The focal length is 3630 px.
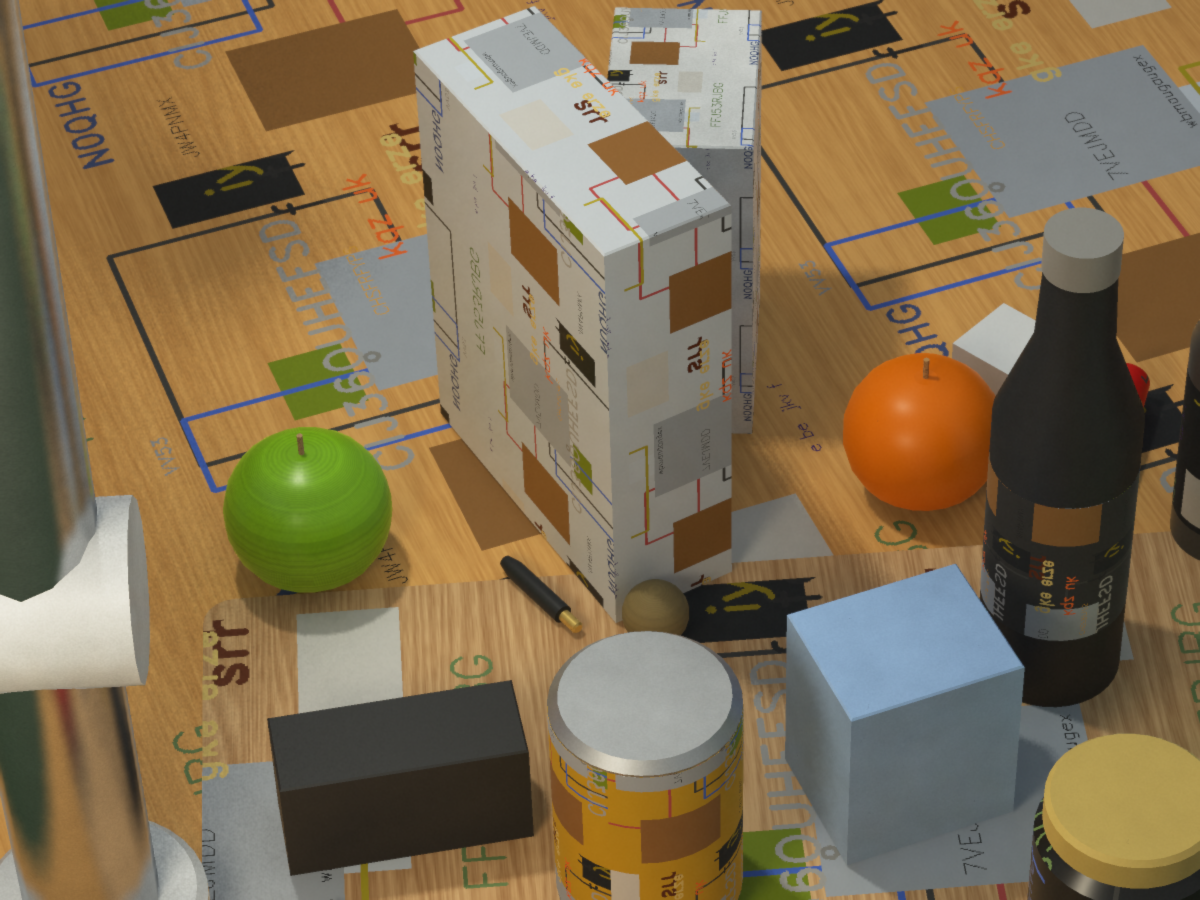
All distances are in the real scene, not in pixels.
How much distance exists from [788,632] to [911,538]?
0.162 metres

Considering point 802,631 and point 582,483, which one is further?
point 582,483

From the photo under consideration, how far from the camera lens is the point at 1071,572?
145.1 centimetres

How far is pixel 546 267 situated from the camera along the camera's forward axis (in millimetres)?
1463

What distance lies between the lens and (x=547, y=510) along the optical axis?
1569 millimetres

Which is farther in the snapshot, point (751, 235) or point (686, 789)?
point (751, 235)

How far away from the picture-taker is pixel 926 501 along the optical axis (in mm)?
1565

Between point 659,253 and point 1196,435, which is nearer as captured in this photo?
point 659,253

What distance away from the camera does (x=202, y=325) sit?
1.695 m

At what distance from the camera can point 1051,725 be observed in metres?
1.498

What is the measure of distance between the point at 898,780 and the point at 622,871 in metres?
0.119

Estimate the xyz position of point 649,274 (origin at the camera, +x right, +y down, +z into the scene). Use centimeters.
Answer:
(1.9, -6.9, 142.6)

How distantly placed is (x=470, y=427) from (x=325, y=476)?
11.0 centimetres

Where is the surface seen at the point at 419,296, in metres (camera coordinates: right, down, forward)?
(-0.085, -0.072, 1.706)

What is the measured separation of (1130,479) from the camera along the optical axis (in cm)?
143.2

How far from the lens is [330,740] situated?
1.433 metres

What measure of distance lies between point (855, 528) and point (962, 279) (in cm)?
17.5

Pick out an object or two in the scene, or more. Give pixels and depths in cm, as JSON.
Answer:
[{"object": "box", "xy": [579, 306], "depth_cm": 144.8}, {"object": "plug", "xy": [540, 593], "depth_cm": 155.0}]
